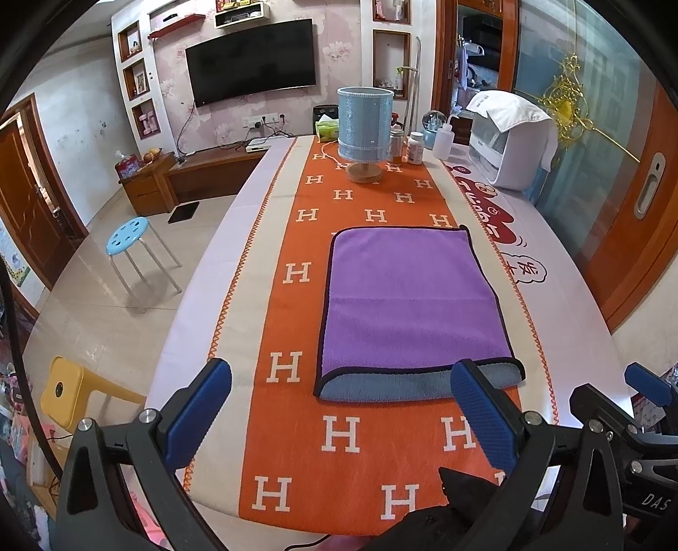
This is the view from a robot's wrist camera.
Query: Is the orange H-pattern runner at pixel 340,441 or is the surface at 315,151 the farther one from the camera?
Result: the surface at 315,151
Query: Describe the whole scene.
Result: A long table covered with an orange and cream runner fills the middle of the view, with a purple cloth lying on it and a light blue lamp-like object and some bottles near its far end. Behind it, a black television hangs on a patterned wall between white shelves, with a low wooden cabinet below. A blue stool and a yellow stool stand on the tiled floor to the left, and dark gripper parts with blue pads reach in from the bottom.
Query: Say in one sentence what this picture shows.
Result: A wide-angle view of a living space shows gripper jaws over a long table with an orange runner patterned with the letter H and a purple cloth laid on it.
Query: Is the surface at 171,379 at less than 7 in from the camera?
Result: no
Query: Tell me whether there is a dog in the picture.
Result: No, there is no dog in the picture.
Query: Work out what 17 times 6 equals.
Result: 17 times 6 equals 102.
